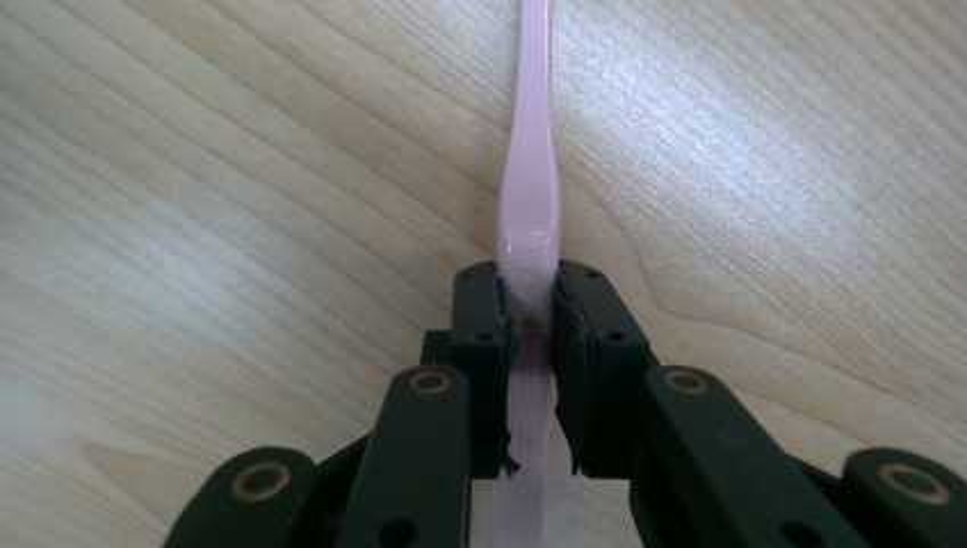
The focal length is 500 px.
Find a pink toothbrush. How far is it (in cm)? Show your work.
Location: (527, 222)
Edge pixels: (500, 273), (554, 274)
Span in pixels = √((554 − 500)² + (274 − 273)²) = 54 px
True span ≈ 1.0 cm
Distance from the camera = focal length × true span / span in pixels = 500 × 1.0 / 54 = 9.3 cm
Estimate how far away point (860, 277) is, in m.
0.115
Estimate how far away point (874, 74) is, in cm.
10.5
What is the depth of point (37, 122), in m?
0.119
